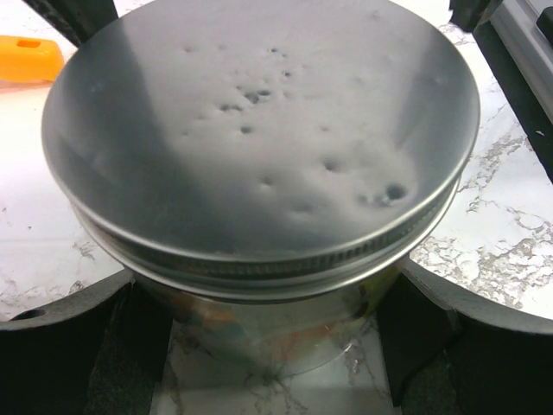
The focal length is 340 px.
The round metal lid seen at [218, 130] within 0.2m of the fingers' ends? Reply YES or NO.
YES
